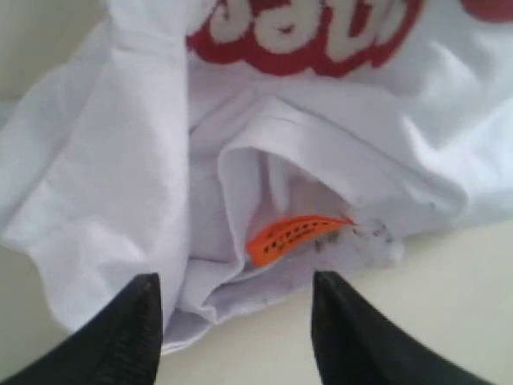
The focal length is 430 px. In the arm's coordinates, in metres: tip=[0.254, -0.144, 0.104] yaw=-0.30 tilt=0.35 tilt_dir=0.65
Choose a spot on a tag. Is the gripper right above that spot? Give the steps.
Tag: at (295, 236)
Spot straight below the gripper: (190, 232)
Error right in the picture ≈ 0.052 m
Error up in the picture ≈ -0.001 m
Picture right, in the arm's axes = (cos(yaw), sin(yaw)) = (cos(-0.30), sin(-0.30)) = (0.955, -0.296)
Picture up, in the arm's axes = (-sin(yaw), cos(yaw)) = (0.296, 0.955)
Move = error right * picture right + error up * picture up = 0.052 * (0.955, -0.296) + (-0.001) * (0.296, 0.955) = (0.049, -0.016) m
Target = tip + move = (0.254, -0.144) + (0.049, -0.016) = (0.303, -0.160) m
Distance to move = sqrt(0.049^2 + (-0.016)^2) = 0.052 m
Lined up (within 0.02 m)? 0.052 >= 0.02, so no
